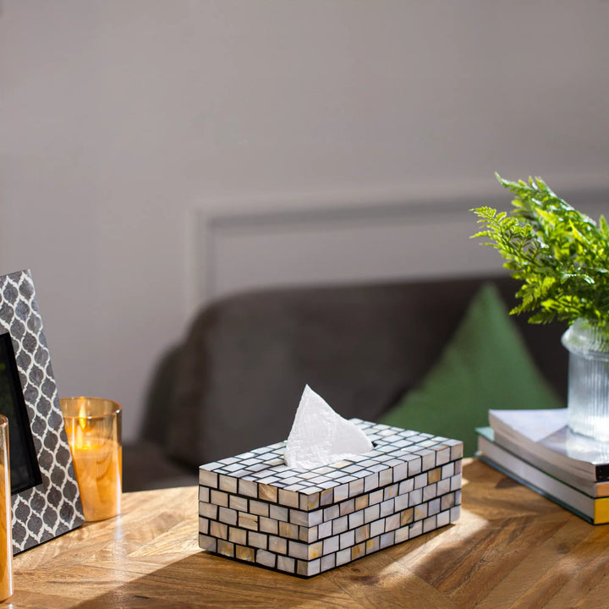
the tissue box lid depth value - 122 cm
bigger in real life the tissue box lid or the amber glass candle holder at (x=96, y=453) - the tissue box lid
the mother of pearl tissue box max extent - 26 cm
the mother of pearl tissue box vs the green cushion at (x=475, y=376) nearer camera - the mother of pearl tissue box
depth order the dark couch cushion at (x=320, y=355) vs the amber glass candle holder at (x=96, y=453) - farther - the dark couch cushion
